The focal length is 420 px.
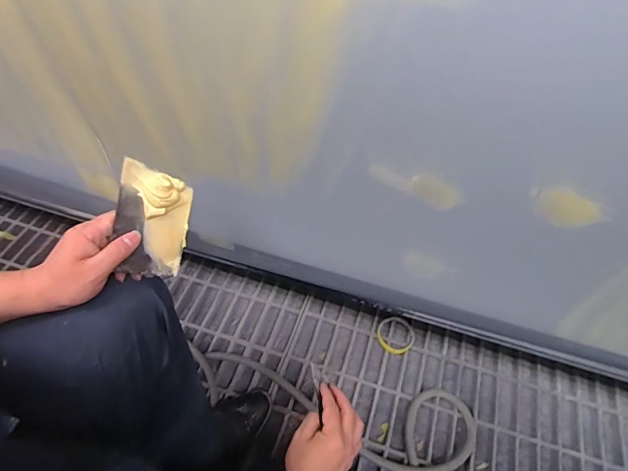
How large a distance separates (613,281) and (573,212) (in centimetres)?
11.3

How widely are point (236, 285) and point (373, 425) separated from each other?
0.43 m

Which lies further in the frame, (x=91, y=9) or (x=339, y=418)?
(x=339, y=418)

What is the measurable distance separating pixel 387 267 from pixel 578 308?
0.22 metres

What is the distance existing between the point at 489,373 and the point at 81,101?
88.0cm

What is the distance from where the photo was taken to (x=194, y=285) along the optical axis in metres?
1.01

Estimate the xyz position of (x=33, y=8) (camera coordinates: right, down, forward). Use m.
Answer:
(-0.292, -0.236, 0.442)

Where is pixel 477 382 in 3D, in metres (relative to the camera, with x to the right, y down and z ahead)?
(0.346, 0.310, 0.897)

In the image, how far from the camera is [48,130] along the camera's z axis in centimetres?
57.5

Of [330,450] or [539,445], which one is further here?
[539,445]

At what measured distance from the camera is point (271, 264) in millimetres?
642

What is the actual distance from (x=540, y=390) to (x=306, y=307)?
51.3 centimetres

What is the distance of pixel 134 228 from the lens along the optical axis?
0.44 meters

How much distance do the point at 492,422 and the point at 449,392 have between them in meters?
0.09

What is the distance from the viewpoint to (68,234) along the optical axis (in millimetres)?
417

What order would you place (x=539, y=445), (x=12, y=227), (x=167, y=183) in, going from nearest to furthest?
(x=167, y=183) → (x=539, y=445) → (x=12, y=227)

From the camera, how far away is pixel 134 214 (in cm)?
43.8

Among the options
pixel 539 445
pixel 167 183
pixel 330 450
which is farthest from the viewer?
pixel 539 445

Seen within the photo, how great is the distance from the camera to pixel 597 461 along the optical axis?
0.78 m

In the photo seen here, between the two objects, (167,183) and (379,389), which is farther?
(379,389)

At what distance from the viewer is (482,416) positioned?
83.8 centimetres

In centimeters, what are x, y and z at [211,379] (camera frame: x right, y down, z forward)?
(-20.8, 29.3, 86.3)

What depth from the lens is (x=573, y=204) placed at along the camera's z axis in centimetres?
38.2
